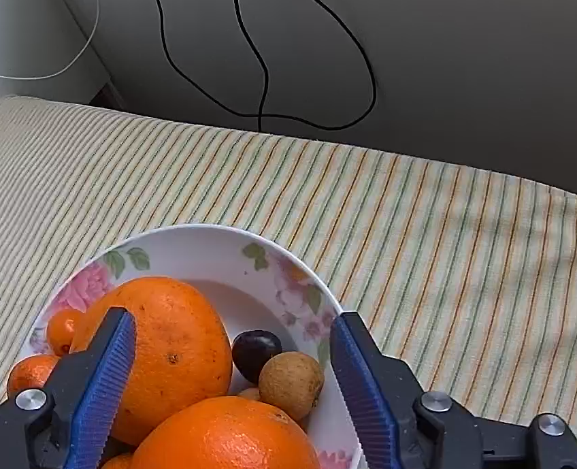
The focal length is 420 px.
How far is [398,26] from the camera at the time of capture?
33.3 cm

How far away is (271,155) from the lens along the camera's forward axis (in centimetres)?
26.6

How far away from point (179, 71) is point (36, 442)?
1.644 feet

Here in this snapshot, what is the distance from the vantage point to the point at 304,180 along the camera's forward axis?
0.252 m

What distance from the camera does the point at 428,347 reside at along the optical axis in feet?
0.609

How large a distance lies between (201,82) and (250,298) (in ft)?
1.261

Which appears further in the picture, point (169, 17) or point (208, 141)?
point (169, 17)

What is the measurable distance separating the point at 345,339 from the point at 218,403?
51 millimetres

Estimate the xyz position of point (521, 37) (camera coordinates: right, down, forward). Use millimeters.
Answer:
(201, -157, 282)

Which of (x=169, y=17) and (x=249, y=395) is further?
(x=169, y=17)

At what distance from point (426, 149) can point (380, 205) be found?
0.265m

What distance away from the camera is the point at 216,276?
8.11 inches

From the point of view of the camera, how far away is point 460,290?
19.4cm

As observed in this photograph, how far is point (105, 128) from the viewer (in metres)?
0.321

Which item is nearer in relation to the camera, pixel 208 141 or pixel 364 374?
pixel 364 374

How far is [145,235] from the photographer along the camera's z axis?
0.697 feet

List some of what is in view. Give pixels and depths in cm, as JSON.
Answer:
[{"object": "brown fruit", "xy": [290, 374], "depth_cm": 15.4}]

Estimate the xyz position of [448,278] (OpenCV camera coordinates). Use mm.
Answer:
(81, 22, 199)
